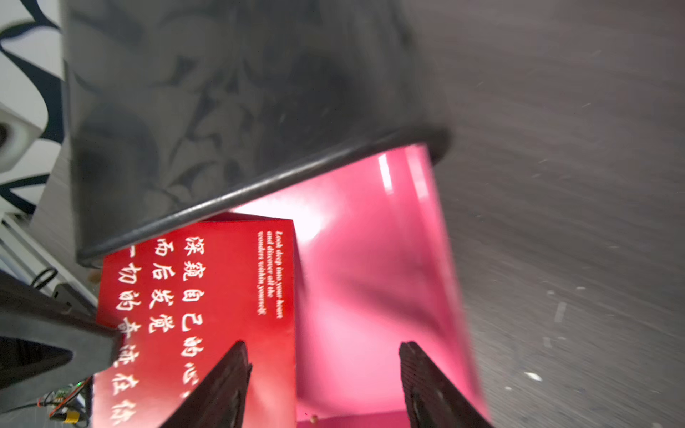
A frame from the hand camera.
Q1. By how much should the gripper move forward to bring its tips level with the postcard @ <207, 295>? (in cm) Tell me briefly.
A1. 4.2cm from the fingertips.

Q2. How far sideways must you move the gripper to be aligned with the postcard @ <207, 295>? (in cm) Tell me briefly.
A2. Should be 7.3cm left.

